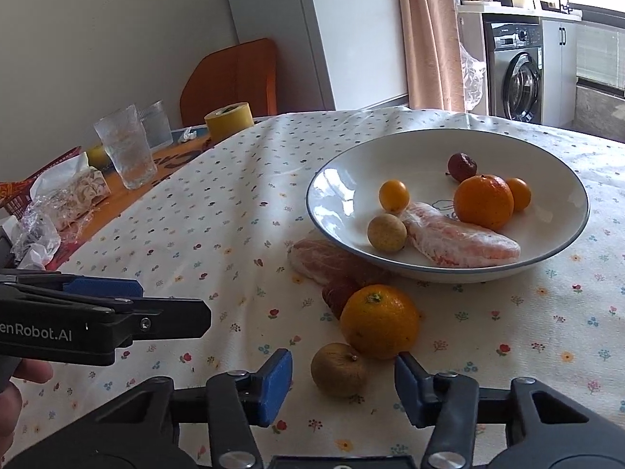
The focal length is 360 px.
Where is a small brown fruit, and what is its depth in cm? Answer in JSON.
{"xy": [338, 370], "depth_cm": 15.8}
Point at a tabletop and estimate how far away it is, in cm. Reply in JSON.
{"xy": [596, 339], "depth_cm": 16.1}
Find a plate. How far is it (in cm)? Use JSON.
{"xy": [567, 238], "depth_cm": 17.4}
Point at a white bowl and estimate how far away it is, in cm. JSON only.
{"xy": [332, 190], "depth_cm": 27.3}
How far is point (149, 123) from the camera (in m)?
0.588
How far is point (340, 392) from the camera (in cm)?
16.1
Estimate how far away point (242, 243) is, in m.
0.279
